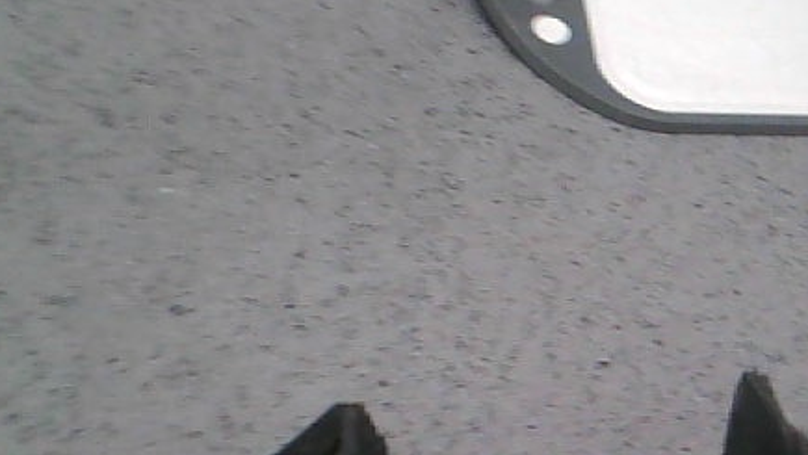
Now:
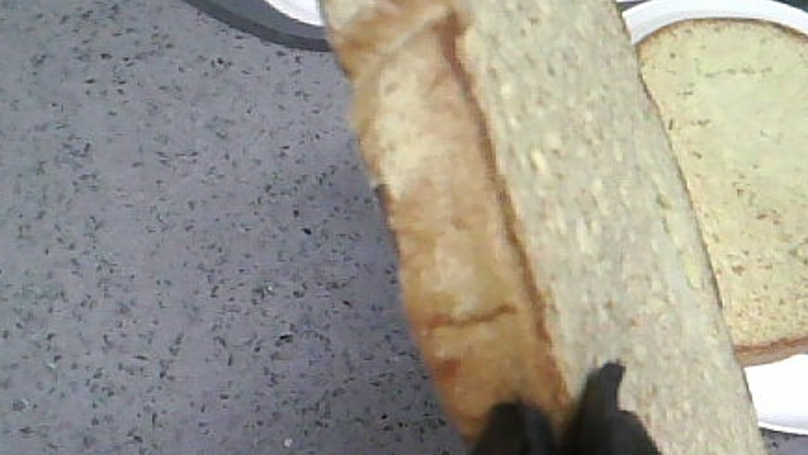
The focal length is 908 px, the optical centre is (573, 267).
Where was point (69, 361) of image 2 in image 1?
[427, 352]
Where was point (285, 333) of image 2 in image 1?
[604, 359]
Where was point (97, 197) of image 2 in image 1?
[462, 223]
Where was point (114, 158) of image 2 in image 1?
[478, 194]
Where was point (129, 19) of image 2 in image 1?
[500, 89]
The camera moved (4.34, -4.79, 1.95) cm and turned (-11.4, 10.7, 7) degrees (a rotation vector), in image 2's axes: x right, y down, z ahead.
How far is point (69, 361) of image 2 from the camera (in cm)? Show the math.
In image 1: (427, 352)
Lens distortion: small
Without the rotation = (427, 352) rotated by (11.4, -10.7, -7) degrees = (247, 199)
Shift in x = 247 - 69 = 178 px
Pixels from centre = 247 - 573 = -326 px
Depth = (focal length * move right - pixels from centre * move ahead) / shift = (908 * 4.34 - (-326) * 1.95) / 178 = (3940.72 - (-635.7)) / 178 = 4576.42 / 178 = 25.7 cm
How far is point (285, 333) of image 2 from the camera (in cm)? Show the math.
In image 1: (604, 359)
Lens distortion: small
Without the rotation = (604, 359) rotated by (11.4, -10.7, -7) degrees = (433, 184)
Shift in y = 184 - 333 = -149 px
Pixels from centre = 184 - 267 = -83 px
Depth = (focal length * move down - pixels from centre * move ahead) / shift = (908 * (-4.79) - (-83) * 1.95) / (-149) = (-4349.32 - (-161.85)) / (-149) = -4187.47 / (-149) = 28.1 cm
